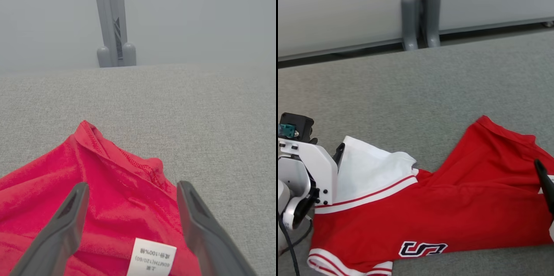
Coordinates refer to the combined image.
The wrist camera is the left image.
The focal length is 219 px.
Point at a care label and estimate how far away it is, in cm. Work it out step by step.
Location: (150, 261)
Endpoints: (130, 261), (169, 271)
Size in pixels = √((169 - 130)² + (271 - 261)²) = 40 px
Real size ≈ 2.6 cm
Depth = focal length × real size / size in pixels = 219 × 2.6 / 40 = 14.2 cm
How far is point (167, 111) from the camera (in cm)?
26.9
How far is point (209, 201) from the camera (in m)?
0.20
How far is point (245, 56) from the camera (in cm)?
66.9
